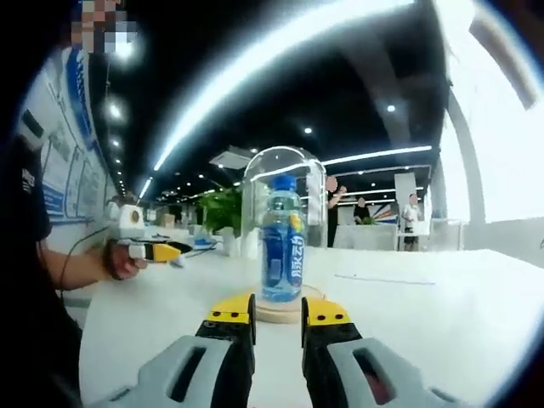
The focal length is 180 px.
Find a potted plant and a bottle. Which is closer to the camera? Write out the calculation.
Potted plant: at (222, 206), depth: about 63.3 cm
Bottle: at (284, 229), depth: about 27.4 cm
Depths: 27.4 < 63.3
Closer to the camera: bottle
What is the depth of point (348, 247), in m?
1.141
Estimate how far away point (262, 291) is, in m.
0.292
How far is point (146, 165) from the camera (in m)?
4.012
